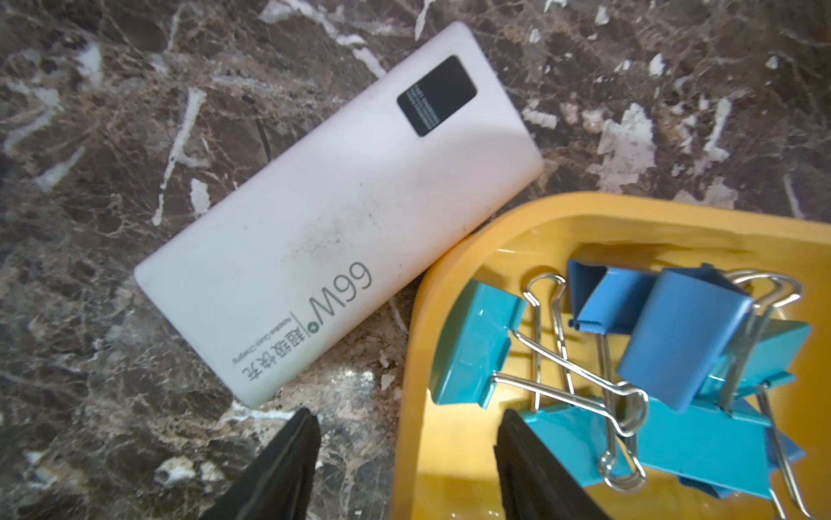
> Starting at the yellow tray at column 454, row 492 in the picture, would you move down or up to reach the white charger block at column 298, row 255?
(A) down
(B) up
(B) up
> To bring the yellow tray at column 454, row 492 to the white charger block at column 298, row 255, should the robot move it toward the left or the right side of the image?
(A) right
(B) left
(B) left
